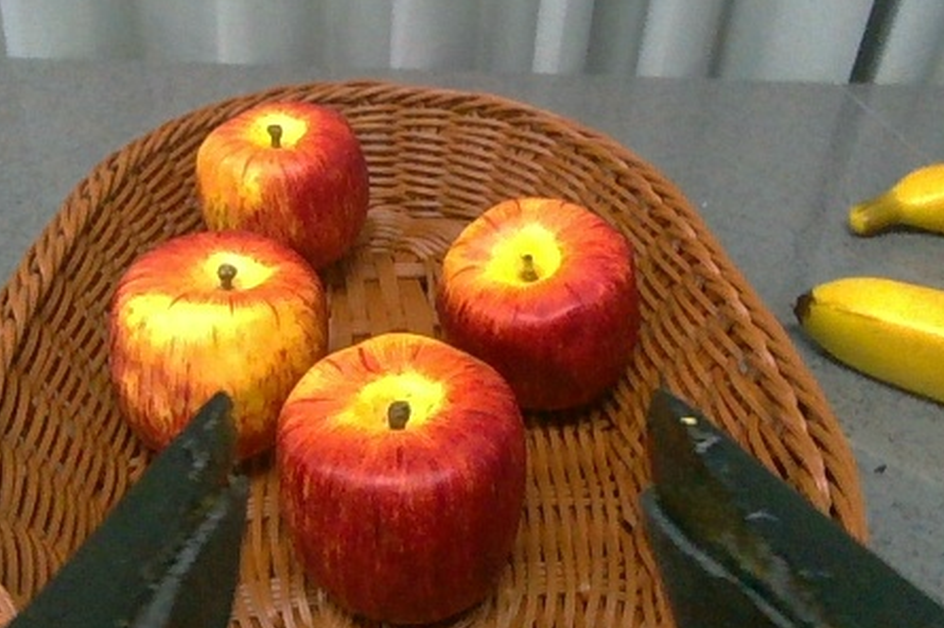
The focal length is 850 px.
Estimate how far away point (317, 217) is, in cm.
33.1
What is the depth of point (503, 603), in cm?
23.3
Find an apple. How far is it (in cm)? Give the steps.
Location: (401, 440)
Edge pixels: (400, 334), (400, 622)
Apparent span = 622 - 334 = 288 px
Actual span ~ 7.4 cm
Distance = focal length * actual span / apparent span = 850 * 7.4 / 288 = 21.8 cm
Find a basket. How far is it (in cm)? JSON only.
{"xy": [30, 455], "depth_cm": 23.4}
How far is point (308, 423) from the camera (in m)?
0.21
